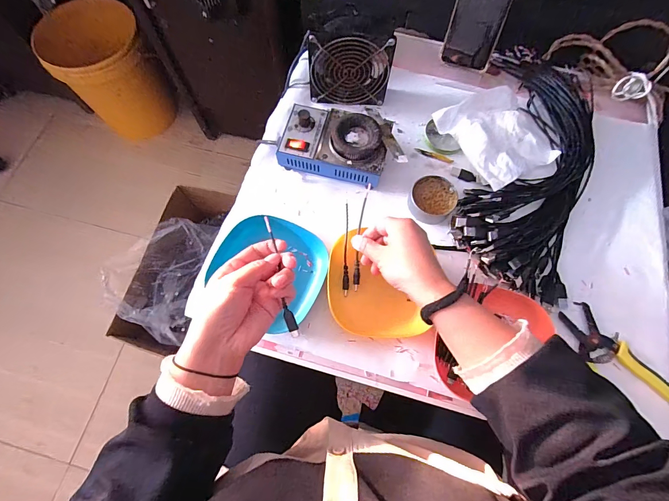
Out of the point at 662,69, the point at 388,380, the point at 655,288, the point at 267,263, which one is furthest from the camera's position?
the point at 662,69

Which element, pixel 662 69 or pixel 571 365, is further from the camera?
pixel 662 69

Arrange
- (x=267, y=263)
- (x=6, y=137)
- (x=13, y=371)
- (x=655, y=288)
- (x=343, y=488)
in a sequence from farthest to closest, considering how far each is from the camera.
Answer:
(x=6, y=137) → (x=13, y=371) → (x=655, y=288) → (x=267, y=263) → (x=343, y=488)

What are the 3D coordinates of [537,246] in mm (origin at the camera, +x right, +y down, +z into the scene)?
(275, -6, 444)

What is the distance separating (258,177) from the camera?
1.596ft

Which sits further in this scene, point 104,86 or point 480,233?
point 104,86

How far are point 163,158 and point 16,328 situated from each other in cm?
66.6

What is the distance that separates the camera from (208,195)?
86.6cm

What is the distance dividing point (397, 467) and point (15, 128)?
60.43 inches

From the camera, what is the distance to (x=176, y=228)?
2.090 feet

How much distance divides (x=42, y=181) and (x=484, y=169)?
132.8cm

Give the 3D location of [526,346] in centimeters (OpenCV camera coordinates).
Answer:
(16.5, 8.3, 28.3)

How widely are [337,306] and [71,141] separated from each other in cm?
121.3

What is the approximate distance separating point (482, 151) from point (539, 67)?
22.2 centimetres

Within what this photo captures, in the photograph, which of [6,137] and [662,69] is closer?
[662,69]

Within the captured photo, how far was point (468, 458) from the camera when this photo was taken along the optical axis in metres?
0.343

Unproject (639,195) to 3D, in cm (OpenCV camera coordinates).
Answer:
(44.6, -8.1, 48.1)

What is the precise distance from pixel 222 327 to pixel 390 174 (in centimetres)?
32.8

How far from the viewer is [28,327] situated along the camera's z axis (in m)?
0.936

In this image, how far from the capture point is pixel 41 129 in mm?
1118

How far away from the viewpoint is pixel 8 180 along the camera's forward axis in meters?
1.071

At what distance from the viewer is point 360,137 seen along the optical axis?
1.492 feet

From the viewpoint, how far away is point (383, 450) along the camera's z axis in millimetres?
299
